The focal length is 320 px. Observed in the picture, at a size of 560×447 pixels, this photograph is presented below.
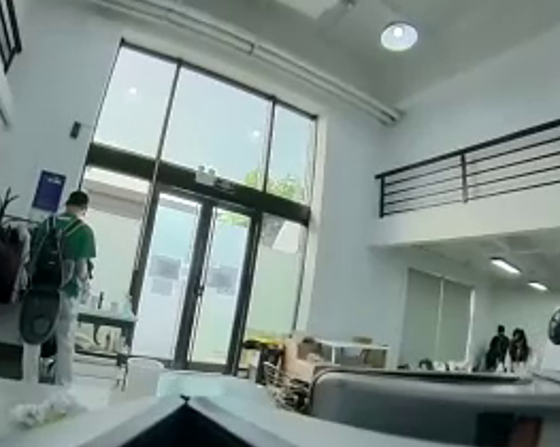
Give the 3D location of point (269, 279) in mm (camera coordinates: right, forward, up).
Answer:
(-138, 4678, -814)

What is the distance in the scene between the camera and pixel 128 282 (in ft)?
11.596

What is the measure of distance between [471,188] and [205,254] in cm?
380.2

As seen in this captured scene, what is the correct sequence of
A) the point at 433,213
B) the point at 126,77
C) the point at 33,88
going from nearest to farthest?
the point at 33,88 < the point at 126,77 < the point at 433,213

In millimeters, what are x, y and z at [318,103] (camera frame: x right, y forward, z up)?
(685, 5363, 1980)

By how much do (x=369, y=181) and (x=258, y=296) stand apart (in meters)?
2.801

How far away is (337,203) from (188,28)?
3.398 meters

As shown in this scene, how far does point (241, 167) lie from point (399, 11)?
358.1 centimetres

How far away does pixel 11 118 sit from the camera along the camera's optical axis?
2629 millimetres

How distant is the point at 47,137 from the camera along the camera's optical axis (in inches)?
116.12

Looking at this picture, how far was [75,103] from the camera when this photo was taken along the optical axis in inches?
125.95

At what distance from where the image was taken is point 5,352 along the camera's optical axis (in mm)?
2344

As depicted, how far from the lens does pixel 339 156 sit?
545.3 cm

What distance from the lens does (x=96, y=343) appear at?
2.516 m

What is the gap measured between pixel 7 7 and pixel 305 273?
5095 millimetres

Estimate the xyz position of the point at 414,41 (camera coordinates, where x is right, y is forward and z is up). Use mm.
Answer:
(1976, 4311, 2499)

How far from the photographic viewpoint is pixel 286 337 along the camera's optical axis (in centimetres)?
459.0

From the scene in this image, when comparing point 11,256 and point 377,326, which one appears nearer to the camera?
point 11,256

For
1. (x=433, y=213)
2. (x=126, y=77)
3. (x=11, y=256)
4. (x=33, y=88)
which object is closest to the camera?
(x=11, y=256)

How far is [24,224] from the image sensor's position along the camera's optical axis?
255.4cm

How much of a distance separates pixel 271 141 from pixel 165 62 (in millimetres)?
2002

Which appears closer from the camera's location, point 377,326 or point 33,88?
point 33,88
